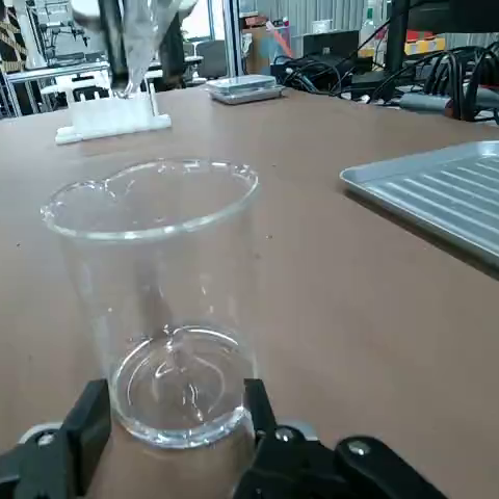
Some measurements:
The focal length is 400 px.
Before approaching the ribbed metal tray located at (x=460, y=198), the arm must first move 22.1 cm to the right and 7.8 cm up.
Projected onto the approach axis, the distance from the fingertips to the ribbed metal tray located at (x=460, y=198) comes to 18.4 cm.
